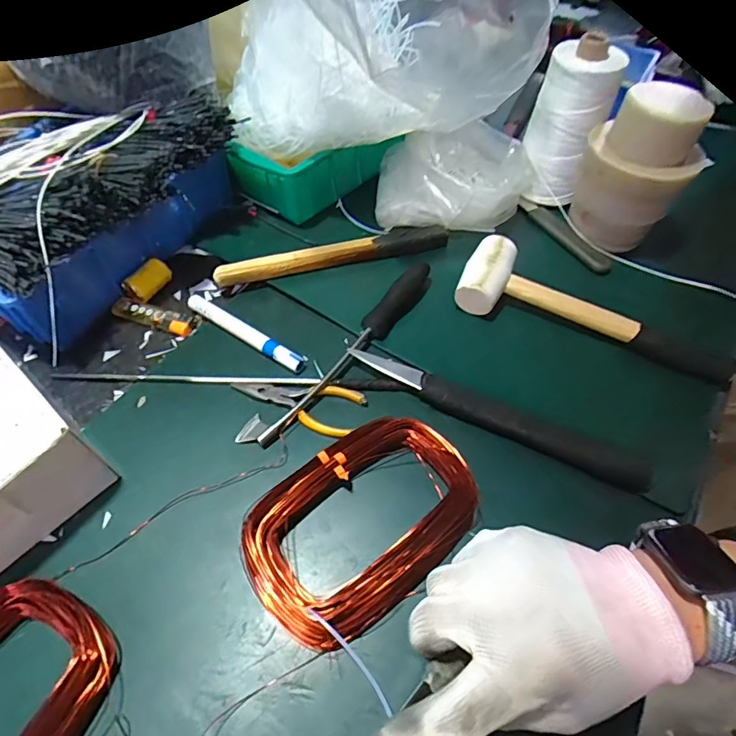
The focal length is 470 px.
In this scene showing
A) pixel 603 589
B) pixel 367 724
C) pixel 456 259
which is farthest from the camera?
pixel 456 259

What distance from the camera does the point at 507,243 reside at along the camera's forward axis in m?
0.482

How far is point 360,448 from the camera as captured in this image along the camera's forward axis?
0.388 m

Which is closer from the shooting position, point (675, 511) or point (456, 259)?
point (675, 511)

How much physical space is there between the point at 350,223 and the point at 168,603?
1.453 feet

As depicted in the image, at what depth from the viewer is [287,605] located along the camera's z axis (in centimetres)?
32.3

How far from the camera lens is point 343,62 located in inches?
17.92

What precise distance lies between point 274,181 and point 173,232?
0.128 metres

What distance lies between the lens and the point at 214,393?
1.430 ft

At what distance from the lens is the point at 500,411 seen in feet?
1.329

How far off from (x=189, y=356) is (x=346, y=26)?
0.315 meters

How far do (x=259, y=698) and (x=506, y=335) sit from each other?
38.6 cm

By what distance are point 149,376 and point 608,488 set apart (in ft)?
1.370

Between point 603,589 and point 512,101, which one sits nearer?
point 603,589

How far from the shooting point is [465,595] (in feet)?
0.744

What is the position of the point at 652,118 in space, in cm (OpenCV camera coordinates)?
(30.2, -26.5, 50.4)

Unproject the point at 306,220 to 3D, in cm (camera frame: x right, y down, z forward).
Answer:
(-7.5, -18.0, 58.1)

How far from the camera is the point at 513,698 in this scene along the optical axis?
20.7 centimetres

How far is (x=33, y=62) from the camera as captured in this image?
17.69 inches

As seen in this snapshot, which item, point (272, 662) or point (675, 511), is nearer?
point (272, 662)

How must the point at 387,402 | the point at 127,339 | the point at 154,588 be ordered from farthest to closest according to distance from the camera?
the point at 127,339 → the point at 387,402 → the point at 154,588

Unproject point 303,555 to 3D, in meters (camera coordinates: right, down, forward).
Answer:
(-0.049, 0.141, 0.356)

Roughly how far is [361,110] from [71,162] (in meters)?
0.277
